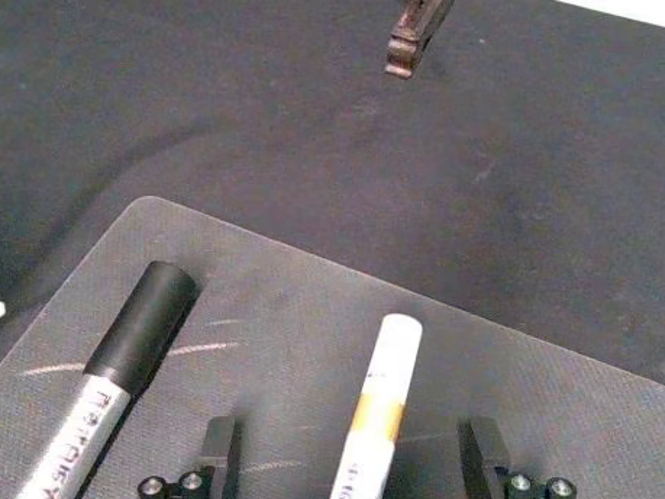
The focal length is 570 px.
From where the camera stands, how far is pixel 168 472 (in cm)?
18.0

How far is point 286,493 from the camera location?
177 mm

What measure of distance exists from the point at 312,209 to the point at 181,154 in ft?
0.223

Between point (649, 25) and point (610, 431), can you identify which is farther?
point (649, 25)

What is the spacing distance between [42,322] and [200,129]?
11.2 centimetres

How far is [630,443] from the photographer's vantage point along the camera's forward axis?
0.186 metres

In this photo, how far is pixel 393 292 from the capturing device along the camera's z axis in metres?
0.218

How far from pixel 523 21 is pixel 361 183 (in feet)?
0.489

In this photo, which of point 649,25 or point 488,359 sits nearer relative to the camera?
point 488,359

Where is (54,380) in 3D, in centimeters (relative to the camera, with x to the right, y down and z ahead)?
(-9.8, 4.6, 19.7)

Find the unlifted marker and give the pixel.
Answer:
(375, 392)

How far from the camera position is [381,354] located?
189 millimetres

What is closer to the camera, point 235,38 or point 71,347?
point 71,347

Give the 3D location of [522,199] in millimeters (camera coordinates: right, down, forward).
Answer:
(81, -21, 243)

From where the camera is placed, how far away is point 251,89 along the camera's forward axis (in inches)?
11.18

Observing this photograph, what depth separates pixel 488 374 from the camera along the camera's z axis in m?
0.199

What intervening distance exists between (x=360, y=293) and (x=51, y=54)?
0.711ft

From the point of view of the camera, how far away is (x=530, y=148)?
26.0cm
